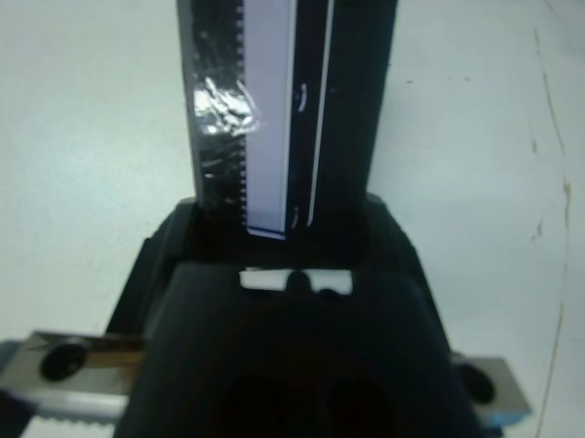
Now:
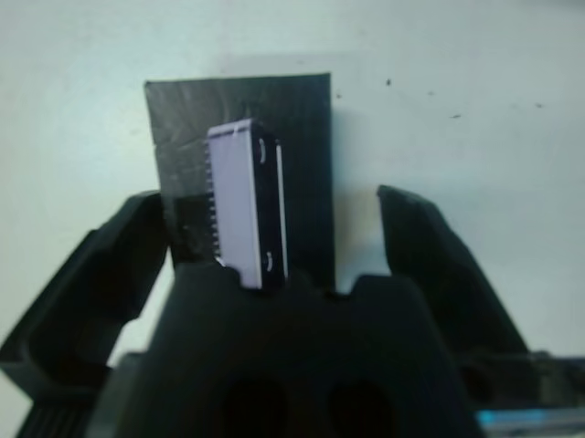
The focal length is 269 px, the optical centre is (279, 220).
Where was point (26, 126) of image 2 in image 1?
[94, 67]
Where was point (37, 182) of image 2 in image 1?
[96, 107]
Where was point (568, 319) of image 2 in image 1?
[506, 241]
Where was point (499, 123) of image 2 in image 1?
[431, 90]
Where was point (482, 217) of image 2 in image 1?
[427, 153]
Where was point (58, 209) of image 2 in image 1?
[109, 128]
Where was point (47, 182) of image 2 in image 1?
[104, 107]
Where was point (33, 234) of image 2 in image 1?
[82, 147]
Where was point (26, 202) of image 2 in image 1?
[82, 121]
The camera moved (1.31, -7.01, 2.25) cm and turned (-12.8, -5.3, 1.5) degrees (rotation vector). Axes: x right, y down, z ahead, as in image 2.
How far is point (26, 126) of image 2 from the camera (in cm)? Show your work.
In image 1: (94, 67)
Lens distortion: too large to triangulate
Depth by eye ≈ 10.3 cm
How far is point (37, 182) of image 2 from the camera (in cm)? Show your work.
In image 1: (96, 107)
Lens distortion: small
With the camera's turn undone = (96, 107) rotated by (12.8, 5.3, -1.5) degrees = (107, 43)
Shift in y = 43 - 182 = -139 px
Pixels from centre = 43 - 220 = -177 px
Depth = (focal length · move down - pixels from centre · move ahead) / shift = (269 · (-7.01) - (-177) · 2.25) / (-139) = (-1885.69 - (-398.25)) / (-139) = -1487.44 / (-139) = 10.7 cm
